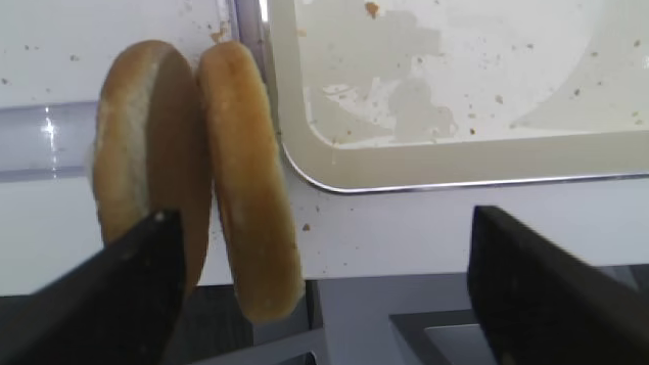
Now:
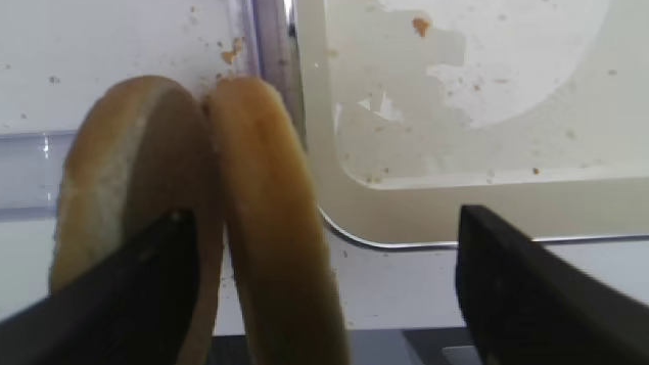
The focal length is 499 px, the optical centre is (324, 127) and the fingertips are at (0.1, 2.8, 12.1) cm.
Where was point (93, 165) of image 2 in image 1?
[123, 91]
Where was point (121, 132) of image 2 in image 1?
[141, 71]
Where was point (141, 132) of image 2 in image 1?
[155, 74]
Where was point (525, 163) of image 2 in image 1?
[464, 125]
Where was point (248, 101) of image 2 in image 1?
[225, 51]
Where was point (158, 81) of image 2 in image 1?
[164, 43]
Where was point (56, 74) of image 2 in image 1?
[75, 53]
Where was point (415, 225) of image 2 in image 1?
[372, 174]
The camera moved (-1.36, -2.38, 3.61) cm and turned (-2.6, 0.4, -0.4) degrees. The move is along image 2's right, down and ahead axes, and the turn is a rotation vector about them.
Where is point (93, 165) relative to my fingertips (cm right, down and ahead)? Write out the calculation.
Match in image 1: (123, 91)
Lens distortion: small
Corrected for the turn = (123, 91) rotated by (2.6, -0.4, 0.4) degrees = (118, 67)
Shift in y = 67 − 165 = -98 px
Pixels from centre = 67 − 127 = -60 px
Depth = (focal length × move down − pixels from centre × move ahead) / shift = (499 × (-2.38) − (-60) × 3.61) / (-98) = (-1187.62 − (-216.6)) / (-98) = -971.02 / (-98) = 9.9 cm
Right of the camera = (x − centre x) × depth / focal length = (93 − 324) × 9.9 / 499 = -4.6 cm
Down from the camera = (y − centre y) × depth / focal length = (165 − 127) × 9.9 / 499 = 0.8 cm
Offset = (right, down, depth) − fingertips = (-4.6, 0.8, 9.9) − (0.1, 2.8, 12.1) = (-4.7, -2.0, -2.2) cm
Would the fingertips close on that exact spot? no
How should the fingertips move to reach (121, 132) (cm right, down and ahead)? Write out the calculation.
Match in image 1: (141, 71)
Lens distortion: small
Corrected for the turn = (141, 71) rotated by (2.6, -0.4, 0.4) degrees = (136, 46)
Shift in y = 46 − 132 = -86 px
Pixels from centre = 46 − 127 = -81 px
Depth = (focal length × move down − pixels from centre × move ahead) / shift = (499 × (-2.38) − (-81) × 3.61) / (-86) = (-1187.62 − (-292.41)) / (-86) = -895.21 / (-86) = 10.4 cm
Right of the camera = (x − centre x) × depth / focal length = (121 − 324) × 10.4 / 499 = -4.2 cm
Down from the camera = (y − centre y) × depth / focal length = (132 − 127) × 10.4 / 499 = 0.1 cm
Offset = (right, down, depth) − fingertips = (-4.2, 0.1, 10.4) − (0.1, 2.8, 12.1) = (-4.3, -2.7, -1.7) cm
Would the fingertips close on that exact spot? no
